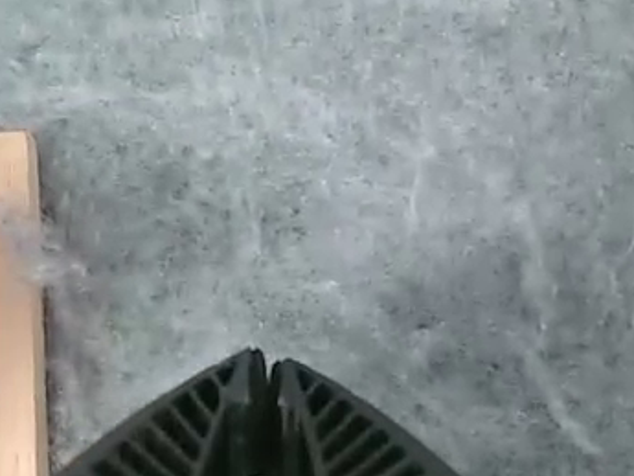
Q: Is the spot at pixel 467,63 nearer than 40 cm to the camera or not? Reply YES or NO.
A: YES
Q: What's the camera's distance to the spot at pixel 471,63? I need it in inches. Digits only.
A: 9
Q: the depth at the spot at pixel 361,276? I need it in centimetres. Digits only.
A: 21
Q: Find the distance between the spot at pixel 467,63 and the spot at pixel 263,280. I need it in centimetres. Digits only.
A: 8
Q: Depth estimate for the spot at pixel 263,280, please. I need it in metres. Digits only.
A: 0.21
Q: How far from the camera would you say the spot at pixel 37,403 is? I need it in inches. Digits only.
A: 8
